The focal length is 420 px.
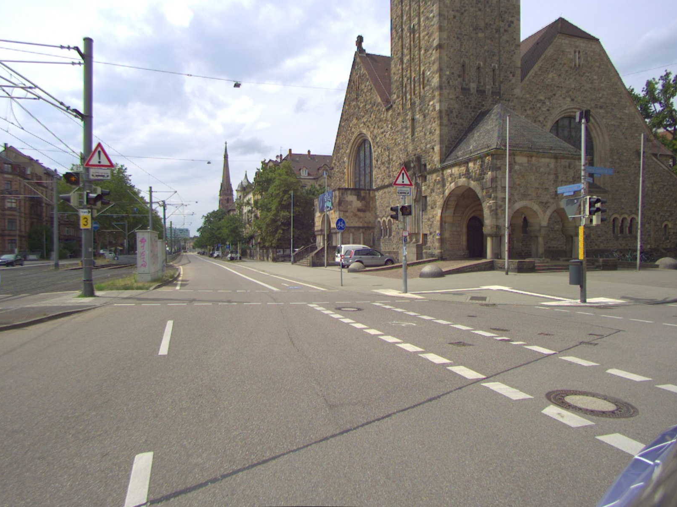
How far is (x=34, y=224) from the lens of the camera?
75.6 metres

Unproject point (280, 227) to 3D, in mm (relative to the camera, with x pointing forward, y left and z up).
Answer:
(50125, 6976, 3063)

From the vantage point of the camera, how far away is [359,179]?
4397 cm

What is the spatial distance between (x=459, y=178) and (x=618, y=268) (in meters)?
10.1

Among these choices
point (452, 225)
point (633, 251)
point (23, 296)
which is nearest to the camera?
point (23, 296)

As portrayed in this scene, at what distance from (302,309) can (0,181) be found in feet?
286

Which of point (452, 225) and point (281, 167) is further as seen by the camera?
point (281, 167)

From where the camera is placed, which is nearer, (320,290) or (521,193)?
(320,290)

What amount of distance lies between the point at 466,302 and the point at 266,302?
234 inches

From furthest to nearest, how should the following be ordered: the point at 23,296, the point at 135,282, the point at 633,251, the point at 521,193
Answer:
the point at 633,251
the point at 521,193
the point at 135,282
the point at 23,296

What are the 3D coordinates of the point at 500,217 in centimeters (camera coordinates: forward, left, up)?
(2444, -913, 196)

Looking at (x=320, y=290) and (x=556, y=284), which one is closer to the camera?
(x=320, y=290)

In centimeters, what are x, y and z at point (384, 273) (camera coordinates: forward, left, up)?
(2467, -263, -112)

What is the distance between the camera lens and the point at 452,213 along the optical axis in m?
29.7

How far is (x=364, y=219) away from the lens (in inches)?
1524

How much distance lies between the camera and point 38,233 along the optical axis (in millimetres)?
73676

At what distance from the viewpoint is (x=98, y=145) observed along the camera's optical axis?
473 inches

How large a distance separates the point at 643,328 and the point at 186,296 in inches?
446

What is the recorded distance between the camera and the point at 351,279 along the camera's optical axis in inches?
826

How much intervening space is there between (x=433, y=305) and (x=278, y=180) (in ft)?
135

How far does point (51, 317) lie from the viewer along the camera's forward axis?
8220mm

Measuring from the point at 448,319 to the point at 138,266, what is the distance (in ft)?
41.7

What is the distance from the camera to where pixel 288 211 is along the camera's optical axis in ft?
163
